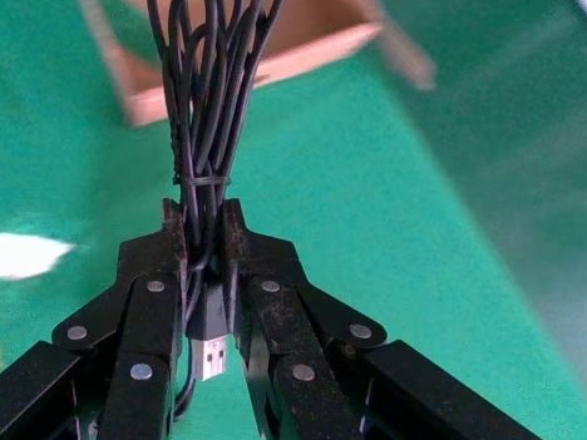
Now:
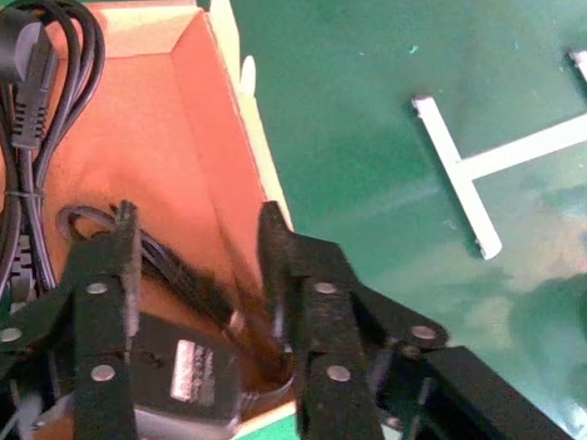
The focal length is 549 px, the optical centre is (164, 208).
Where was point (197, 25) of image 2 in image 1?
out of view
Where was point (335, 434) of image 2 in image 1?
on the gripper
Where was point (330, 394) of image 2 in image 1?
on the gripper
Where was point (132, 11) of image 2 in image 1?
out of view
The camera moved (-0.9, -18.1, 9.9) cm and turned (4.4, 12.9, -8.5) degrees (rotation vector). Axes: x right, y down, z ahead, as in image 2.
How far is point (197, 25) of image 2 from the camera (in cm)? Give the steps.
Match in image 1: out of view, so can't triangulate
Estimated depth: about 34.9 cm
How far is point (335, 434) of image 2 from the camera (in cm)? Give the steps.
Match in image 1: it moves with the camera, so can't triangulate
Estimated depth: about 8.0 cm
